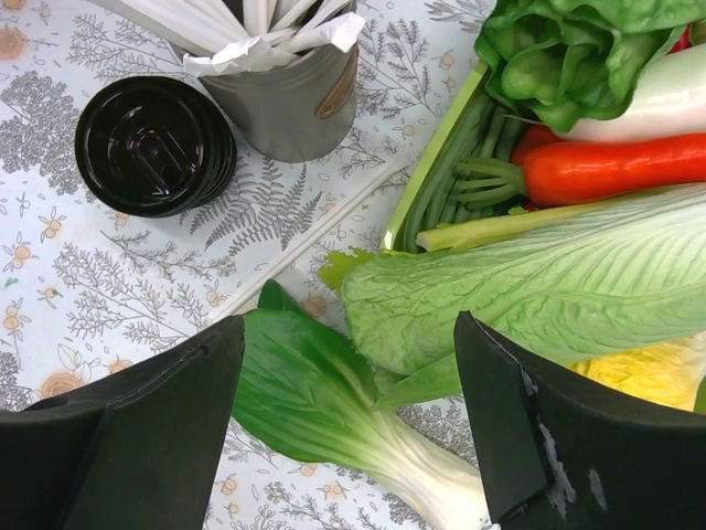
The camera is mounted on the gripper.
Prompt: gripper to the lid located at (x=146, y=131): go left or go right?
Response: Left

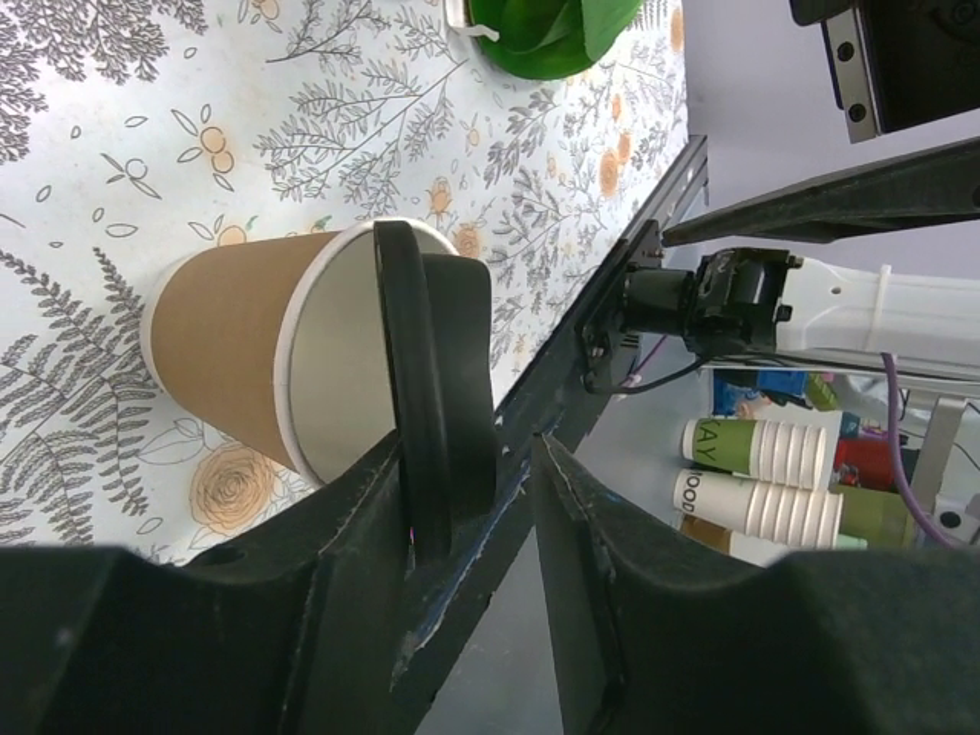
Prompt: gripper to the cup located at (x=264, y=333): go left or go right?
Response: Left

